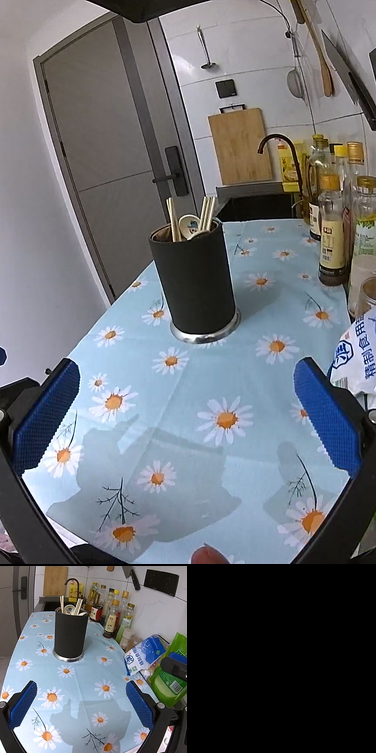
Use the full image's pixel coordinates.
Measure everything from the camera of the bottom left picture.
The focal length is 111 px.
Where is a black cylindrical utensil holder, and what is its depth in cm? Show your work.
Location: (70, 635)
Edge pixels: (54, 634), (85, 636)
Span in the image = √((85 − 54)² + (636 − 634)²) = 31 px
True span ≈ 10.0 cm
Distance = focal length × true span / span in the image = 111 × 10.0 / 31 = 35.8 cm
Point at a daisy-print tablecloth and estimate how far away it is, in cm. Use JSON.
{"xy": [64, 684], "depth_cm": 30.7}
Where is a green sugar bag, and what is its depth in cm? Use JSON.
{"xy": [166, 690], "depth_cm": 26.4}
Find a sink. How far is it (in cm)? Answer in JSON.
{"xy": [49, 602], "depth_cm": 110.8}
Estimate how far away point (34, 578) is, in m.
0.966
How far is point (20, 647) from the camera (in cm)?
40.7
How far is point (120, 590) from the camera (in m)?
0.561
